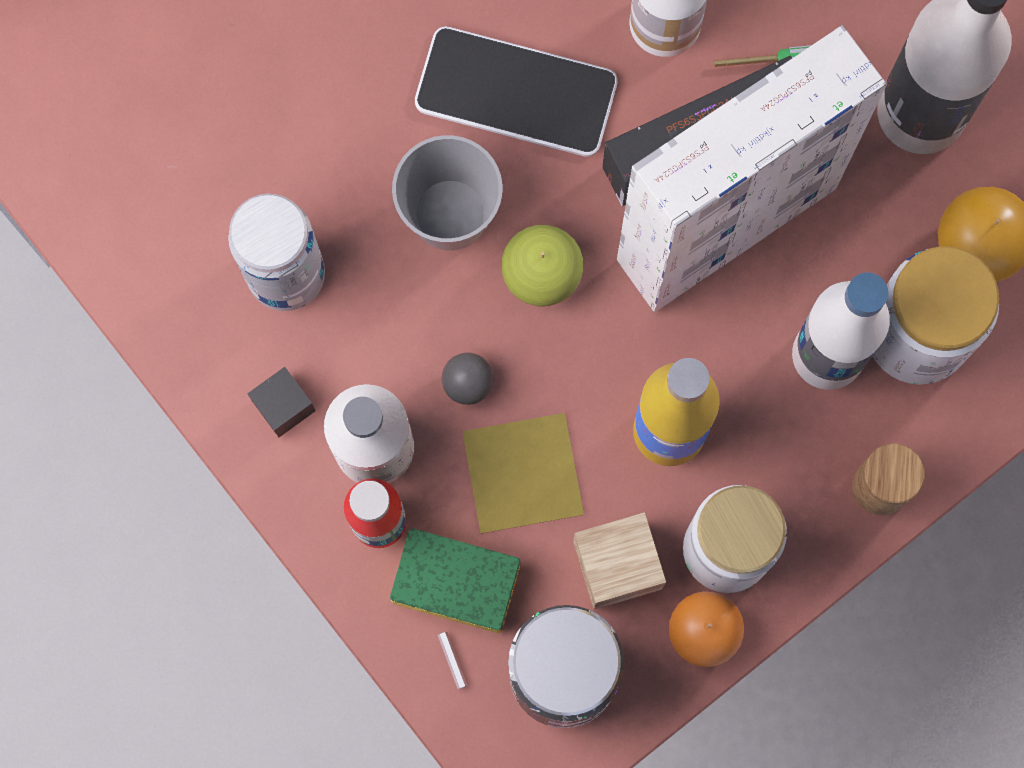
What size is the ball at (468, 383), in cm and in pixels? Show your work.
Real size ≈ 4.1 cm
Endpoints: (468, 353), (468, 404)
Size in the image = 404 − 353 = 51 px
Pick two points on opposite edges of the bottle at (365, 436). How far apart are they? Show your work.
Real size ≈ 6.4 cm
Endpoints: (333, 453), (406, 417)
Size in the image = √((406 − 333)² + (453 − 417)²) = 81 px
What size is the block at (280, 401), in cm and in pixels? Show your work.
Real size ≈ 4.4 cm
Endpoints: (265, 380), (297, 423)
Size in the image = √((297 − 265)² + (423 − 380)²) = 54 px
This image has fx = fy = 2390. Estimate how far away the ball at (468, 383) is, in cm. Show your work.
Distance from the camera = focal length × real size / size in the image = 2390 × 4.1 / 51 = 192.1 cm
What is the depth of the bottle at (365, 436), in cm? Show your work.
Distance from the camera = focal length × real size / size in the image = 2390 × 6.4 / 81 = 188.8 cm
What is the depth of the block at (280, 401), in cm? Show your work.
Distance from the camera = focal length × real size / size in the image = 2390 × 4.4 / 54 = 194.7 cm
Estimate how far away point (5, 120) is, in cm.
202.1
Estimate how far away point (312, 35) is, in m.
2.033
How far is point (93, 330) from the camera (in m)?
2.732
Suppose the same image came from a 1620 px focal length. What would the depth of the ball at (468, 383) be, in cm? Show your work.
Distance from the camera = focal length × real size / size in the image = 1620 × 4.1 / 51 = 130.2 cm
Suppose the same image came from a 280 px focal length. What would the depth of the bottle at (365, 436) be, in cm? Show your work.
Distance from the camera = focal length × real size / size in the image = 280 × 6.4 / 81 = 22.1 cm
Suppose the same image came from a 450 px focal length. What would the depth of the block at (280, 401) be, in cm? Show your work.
Distance from the camera = focal length × real size / size in the image = 450 × 4.4 / 54 = 36.7 cm
